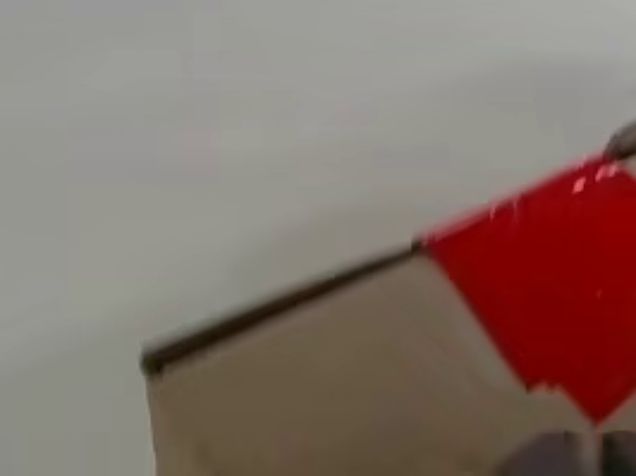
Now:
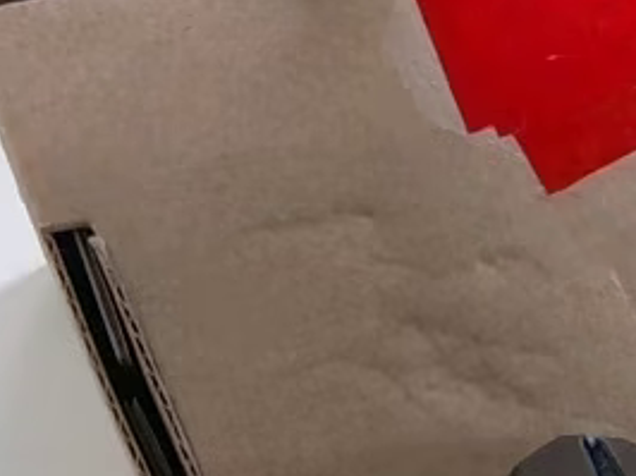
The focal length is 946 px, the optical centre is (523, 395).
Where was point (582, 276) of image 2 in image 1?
out of view
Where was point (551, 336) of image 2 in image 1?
out of view
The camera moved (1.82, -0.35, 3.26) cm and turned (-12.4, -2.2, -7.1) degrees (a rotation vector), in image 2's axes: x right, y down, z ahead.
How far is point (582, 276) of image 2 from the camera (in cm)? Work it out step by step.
Same point in image 1: out of view, so can't triangulate
Estimated depth ~ 11.1 cm
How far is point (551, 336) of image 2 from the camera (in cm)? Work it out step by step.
Same point in image 1: out of view, so can't triangulate
Estimated depth ~ 10.8 cm
